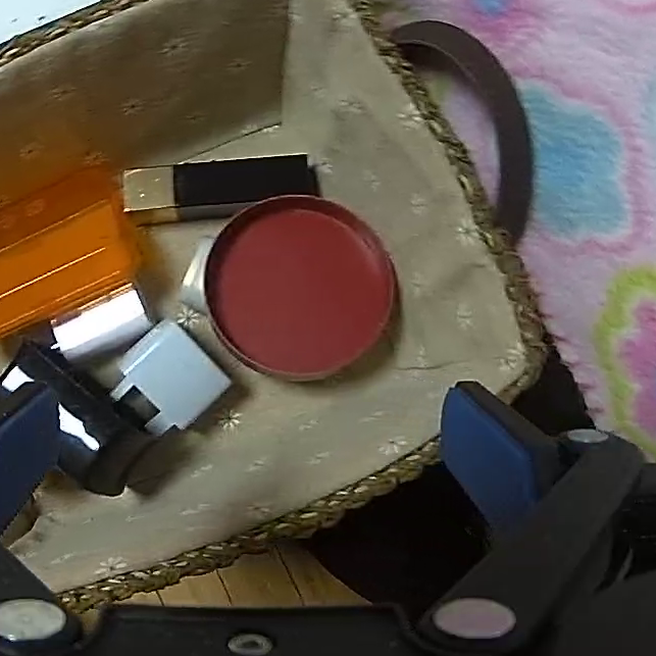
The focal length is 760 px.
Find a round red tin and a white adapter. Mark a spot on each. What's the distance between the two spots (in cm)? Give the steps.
Round red tin: at (301, 285), depth ~ 30.7 cm
White adapter: at (169, 375), depth ~ 28.4 cm
Offset in the image plane ~ 6.1 cm
Depth offset = 30.7 - 28.4 = 2.3 cm
Total distance = sqrt(offset in the image plane**2 + depth offset**2) = sqrt(6.1**2 + 2.3**2) = 6.5 cm
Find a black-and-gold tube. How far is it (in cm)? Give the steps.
Pixel: (215, 186)
Edge pixels: (123, 198), (319, 177)
Apparent size = sqrt((319 - 123)**2 + (198 - 177)**2) = 197 px
Actual size ~ 8.4 cm
Distance from the camera = focal length * actual size / apparent size = 760 * 8.4 / 197 = 32.4 cm
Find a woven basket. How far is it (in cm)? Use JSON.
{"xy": [463, 167], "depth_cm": 24.6}
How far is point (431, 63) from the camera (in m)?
0.254
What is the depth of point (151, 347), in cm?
28.5
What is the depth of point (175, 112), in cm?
31.9
